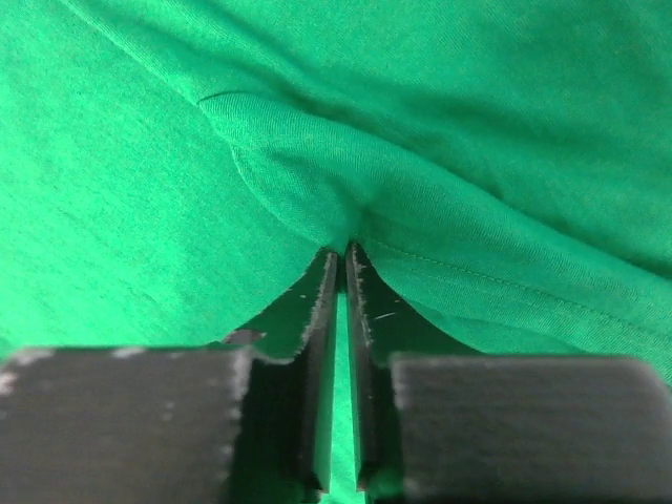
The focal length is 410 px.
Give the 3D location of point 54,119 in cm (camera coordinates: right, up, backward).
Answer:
(-11.7, 4.1, -16.4)

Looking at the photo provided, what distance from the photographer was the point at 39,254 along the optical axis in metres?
0.19

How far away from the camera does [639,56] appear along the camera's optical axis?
5.03 inches

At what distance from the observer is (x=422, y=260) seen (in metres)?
0.16

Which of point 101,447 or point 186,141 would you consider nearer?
point 101,447

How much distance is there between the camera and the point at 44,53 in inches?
6.19

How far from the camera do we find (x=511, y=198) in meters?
0.15

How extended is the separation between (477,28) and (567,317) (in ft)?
0.34

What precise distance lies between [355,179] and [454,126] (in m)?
0.04

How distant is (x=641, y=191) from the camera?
0.457ft

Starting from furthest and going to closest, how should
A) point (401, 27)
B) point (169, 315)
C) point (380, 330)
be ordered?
point (169, 315), point (401, 27), point (380, 330)

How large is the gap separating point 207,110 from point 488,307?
0.419 feet

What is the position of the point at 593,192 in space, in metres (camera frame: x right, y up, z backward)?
(0.082, 0.011, -0.142)

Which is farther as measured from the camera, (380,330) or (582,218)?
(582,218)

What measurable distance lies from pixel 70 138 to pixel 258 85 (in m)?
0.08

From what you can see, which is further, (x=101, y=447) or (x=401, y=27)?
(x=401, y=27)

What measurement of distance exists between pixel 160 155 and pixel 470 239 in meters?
0.12

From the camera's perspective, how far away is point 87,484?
29 millimetres

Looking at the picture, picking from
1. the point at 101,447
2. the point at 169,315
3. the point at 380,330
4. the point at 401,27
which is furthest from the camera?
the point at 169,315

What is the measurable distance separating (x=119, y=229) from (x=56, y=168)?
3.4 cm

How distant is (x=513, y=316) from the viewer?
15.5 centimetres

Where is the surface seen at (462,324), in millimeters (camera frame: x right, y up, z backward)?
(43, -37, -157)

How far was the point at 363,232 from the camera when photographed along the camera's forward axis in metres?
0.16
